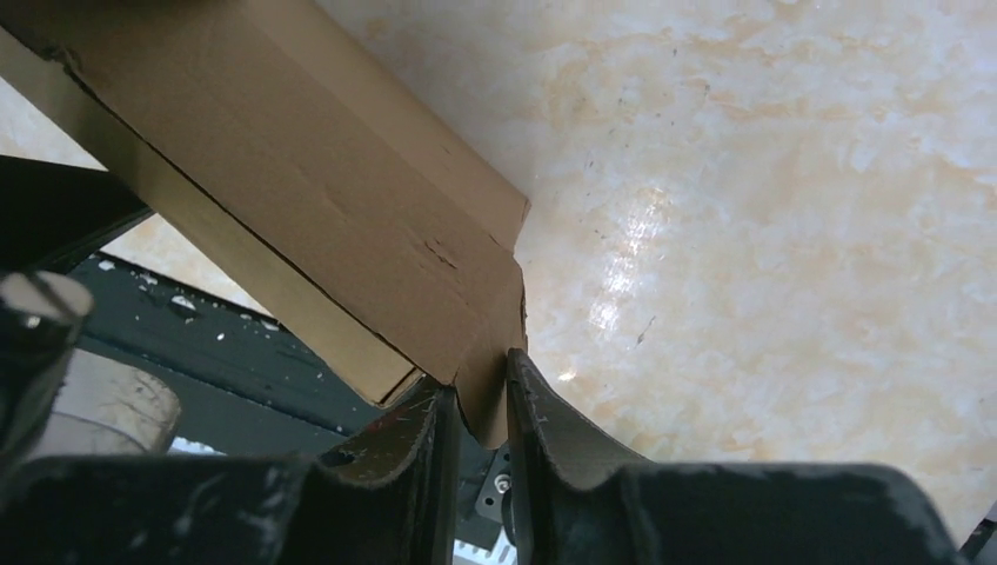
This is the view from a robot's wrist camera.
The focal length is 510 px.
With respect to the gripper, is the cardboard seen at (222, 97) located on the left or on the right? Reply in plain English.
Going by the photo, left.
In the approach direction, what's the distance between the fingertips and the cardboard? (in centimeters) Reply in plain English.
Approximately 4 cm.
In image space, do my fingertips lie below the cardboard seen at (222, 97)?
Yes.
